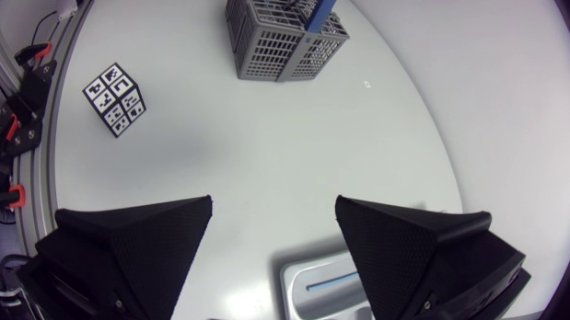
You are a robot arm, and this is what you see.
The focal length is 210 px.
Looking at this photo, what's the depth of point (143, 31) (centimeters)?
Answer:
26.8
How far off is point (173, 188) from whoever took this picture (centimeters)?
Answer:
22.7
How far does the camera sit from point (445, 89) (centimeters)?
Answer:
47.3
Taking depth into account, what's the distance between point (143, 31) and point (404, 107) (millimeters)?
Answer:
624
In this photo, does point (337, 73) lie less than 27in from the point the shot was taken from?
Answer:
Yep.
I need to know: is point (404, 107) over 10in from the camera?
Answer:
Yep.
